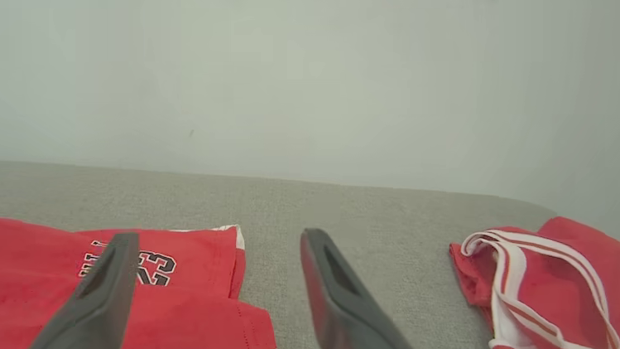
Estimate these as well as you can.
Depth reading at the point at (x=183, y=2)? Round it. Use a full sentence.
From the lens, the point at (x=183, y=2) is about 0.56 m away.
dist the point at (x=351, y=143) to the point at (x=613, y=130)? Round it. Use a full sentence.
Measured point to point, the point at (x=351, y=143) and the point at (x=613, y=130) are 0.37 m apart.
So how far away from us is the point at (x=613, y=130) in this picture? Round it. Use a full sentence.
From the viewpoint of this photo, the point at (x=613, y=130) is 0.67 m away.
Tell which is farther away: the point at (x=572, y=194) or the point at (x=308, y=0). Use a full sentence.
In terms of distance to the camera, between the point at (x=572, y=194) and the point at (x=308, y=0) the larger belongs to the point at (x=572, y=194).
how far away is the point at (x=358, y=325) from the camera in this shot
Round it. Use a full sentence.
Relative to the camera, the point at (x=358, y=325) sits at a depth of 0.08 m.
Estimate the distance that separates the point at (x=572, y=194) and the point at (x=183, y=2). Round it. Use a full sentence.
distance from the point at (x=572, y=194) to the point at (x=183, y=2) is roughly 0.64 m
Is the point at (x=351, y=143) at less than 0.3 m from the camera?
No.
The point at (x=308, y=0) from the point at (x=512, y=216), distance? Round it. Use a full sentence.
Taking depth into account, the point at (x=308, y=0) and the point at (x=512, y=216) are 0.36 m apart.
